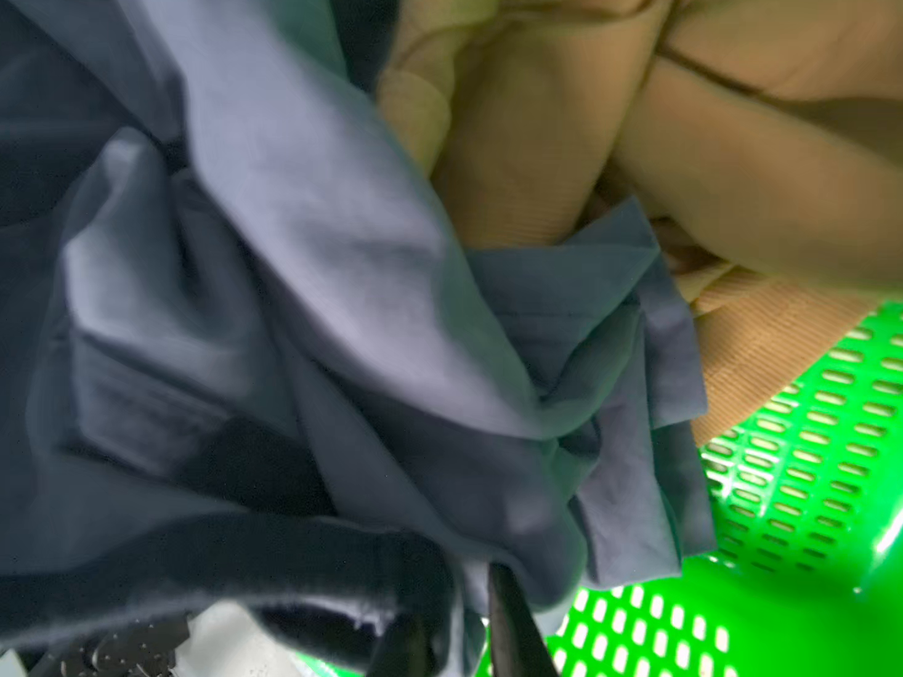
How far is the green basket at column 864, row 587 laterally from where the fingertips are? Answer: right: 5.2 inches
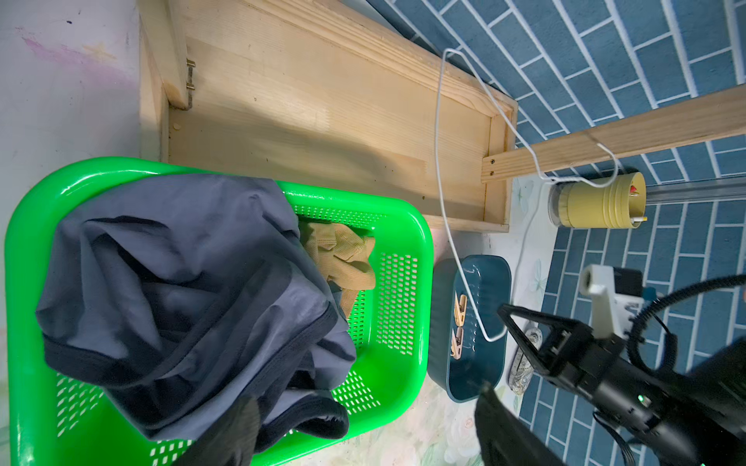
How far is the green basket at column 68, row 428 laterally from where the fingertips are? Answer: left: 9.1 inches
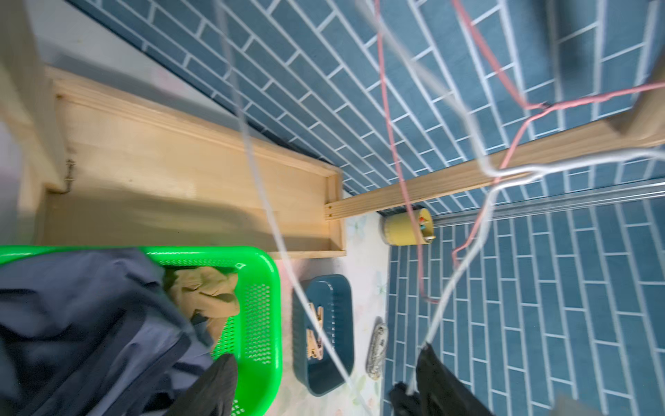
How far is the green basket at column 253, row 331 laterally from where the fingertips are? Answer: left: 5.4 inches
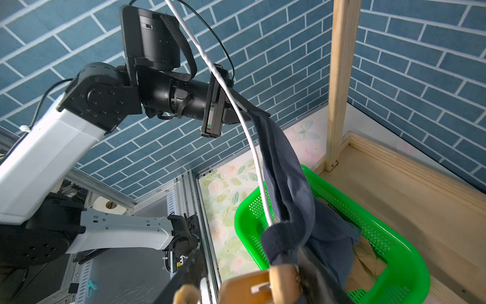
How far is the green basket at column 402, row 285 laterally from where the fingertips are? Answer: right: 12.2 inches
